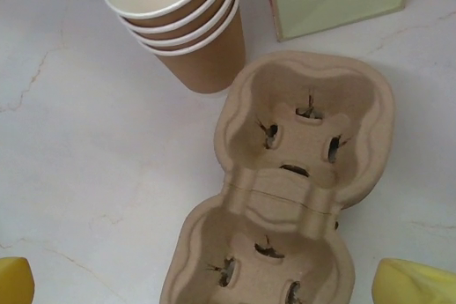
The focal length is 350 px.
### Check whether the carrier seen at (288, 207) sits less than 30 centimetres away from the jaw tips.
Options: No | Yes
Yes

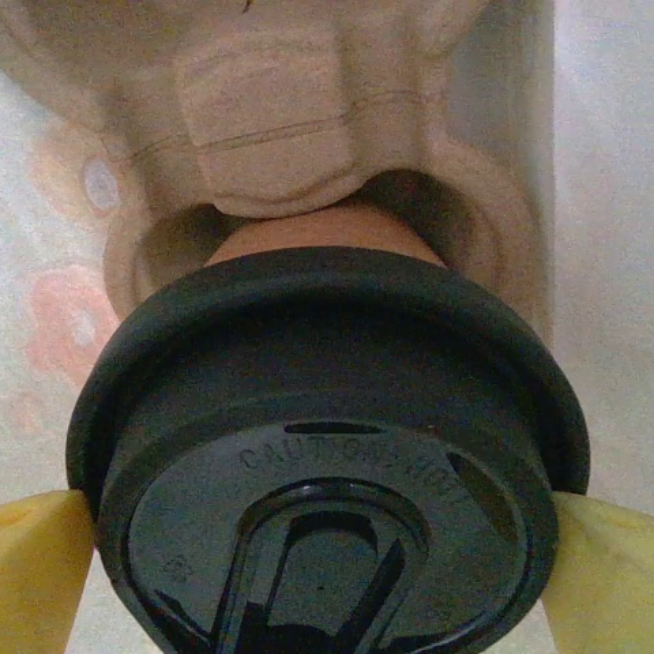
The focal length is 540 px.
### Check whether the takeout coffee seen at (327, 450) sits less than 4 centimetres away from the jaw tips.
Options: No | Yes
Yes

